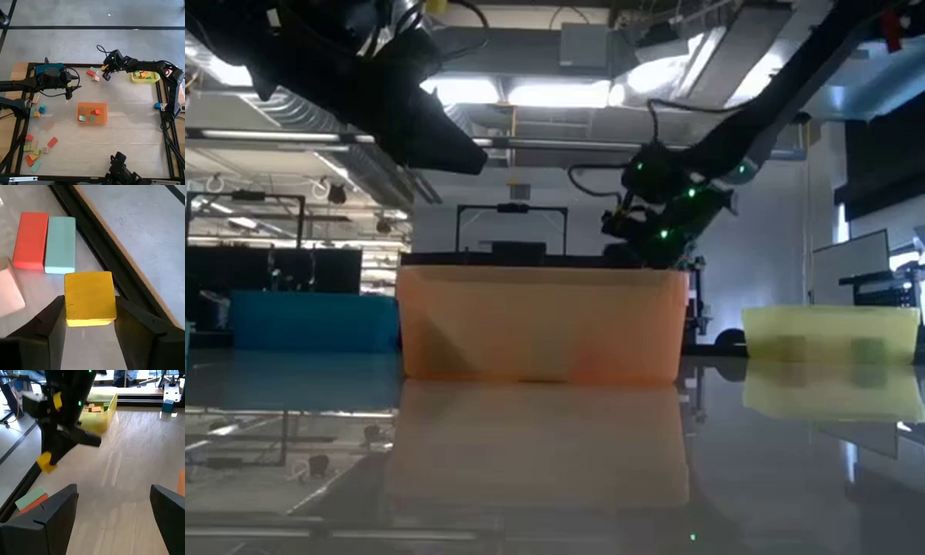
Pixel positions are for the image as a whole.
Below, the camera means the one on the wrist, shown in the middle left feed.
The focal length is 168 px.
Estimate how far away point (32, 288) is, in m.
0.17
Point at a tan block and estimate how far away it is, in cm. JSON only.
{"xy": [1, 292], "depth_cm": 14.9}
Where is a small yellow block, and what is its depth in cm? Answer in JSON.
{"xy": [89, 298], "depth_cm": 9.9}
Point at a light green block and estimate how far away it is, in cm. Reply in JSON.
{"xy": [60, 244], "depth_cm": 16.9}
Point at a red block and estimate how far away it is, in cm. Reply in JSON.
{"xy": [31, 239], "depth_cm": 17.0}
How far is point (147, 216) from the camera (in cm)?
77.2
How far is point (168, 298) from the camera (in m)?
0.65
